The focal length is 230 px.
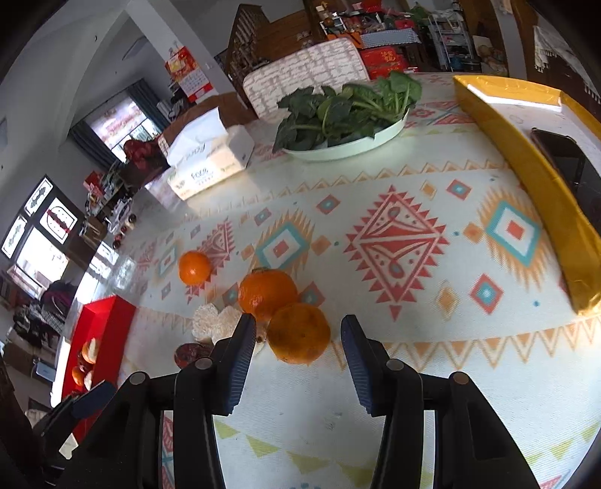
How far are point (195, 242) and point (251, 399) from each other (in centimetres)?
20.4

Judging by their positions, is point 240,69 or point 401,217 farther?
point 240,69

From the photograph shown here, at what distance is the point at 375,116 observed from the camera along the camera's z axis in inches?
7.10

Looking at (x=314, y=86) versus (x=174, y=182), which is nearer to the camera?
(x=174, y=182)

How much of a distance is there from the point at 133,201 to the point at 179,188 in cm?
63.6

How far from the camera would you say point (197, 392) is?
0.060 m

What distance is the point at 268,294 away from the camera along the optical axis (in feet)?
0.423

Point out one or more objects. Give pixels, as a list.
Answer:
- yellow box (526,165)

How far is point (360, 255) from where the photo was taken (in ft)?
0.497

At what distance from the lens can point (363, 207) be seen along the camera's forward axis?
17.6 cm

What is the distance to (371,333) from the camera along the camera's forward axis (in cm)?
11.9

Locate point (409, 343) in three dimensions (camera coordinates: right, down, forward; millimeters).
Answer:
(60, 44, 106)

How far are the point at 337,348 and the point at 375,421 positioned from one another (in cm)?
4.8

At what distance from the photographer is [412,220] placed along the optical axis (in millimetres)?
148

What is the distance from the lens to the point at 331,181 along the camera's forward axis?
0.700 feet

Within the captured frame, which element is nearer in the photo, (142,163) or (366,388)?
(366,388)

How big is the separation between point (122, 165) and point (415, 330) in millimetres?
4221

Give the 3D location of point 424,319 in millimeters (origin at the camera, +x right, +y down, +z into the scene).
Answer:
(69, 33, 109)
